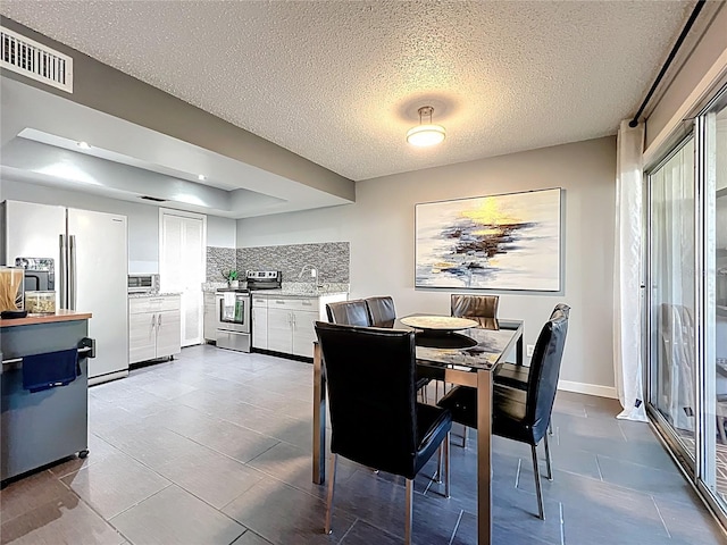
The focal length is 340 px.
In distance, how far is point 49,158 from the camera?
11.1 ft

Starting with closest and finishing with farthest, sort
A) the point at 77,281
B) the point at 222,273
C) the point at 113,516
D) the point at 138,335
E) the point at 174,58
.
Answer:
the point at 113,516 → the point at 174,58 → the point at 77,281 → the point at 138,335 → the point at 222,273

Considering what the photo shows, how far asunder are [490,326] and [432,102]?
168cm

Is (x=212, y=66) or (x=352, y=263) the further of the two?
(x=352, y=263)

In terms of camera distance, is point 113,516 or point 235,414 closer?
point 113,516

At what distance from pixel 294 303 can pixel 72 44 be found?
3.20 metres

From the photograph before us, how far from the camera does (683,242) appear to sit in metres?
2.21

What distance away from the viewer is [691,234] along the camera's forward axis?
2.05m

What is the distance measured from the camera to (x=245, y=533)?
1517 mm

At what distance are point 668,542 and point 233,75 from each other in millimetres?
3301

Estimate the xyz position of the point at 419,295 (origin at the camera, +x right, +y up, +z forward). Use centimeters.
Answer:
(68, -28, 412)

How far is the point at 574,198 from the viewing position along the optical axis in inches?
129

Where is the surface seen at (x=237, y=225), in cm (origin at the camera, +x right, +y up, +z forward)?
(-226, 85, 611)

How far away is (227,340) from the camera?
512 cm

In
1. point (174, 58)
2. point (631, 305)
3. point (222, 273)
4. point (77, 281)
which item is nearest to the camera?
point (174, 58)

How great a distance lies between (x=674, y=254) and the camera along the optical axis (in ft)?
7.75

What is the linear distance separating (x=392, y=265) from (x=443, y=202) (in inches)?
39.3

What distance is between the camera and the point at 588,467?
204 centimetres

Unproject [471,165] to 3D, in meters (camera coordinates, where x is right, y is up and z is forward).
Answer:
(1.21, 1.20, 3.78)

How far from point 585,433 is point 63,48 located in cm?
410

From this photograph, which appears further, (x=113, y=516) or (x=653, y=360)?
(x=653, y=360)

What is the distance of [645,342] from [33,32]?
4.53 metres

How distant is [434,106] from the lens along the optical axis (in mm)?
2518
